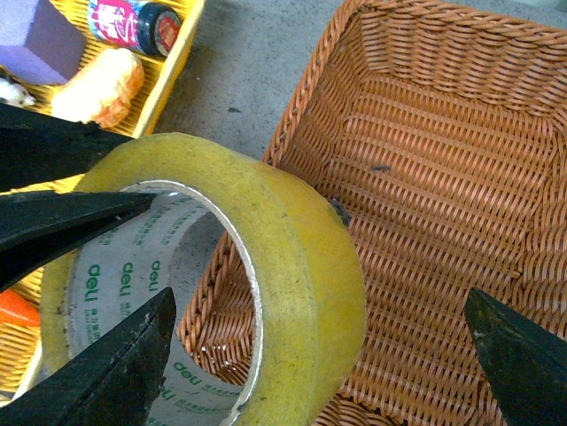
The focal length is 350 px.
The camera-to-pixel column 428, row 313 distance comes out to 26.5 cm.
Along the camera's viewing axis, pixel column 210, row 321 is 24.1 cm out.
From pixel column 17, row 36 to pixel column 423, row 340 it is 42.6 cm.
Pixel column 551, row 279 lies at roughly 24.1 cm from the camera.
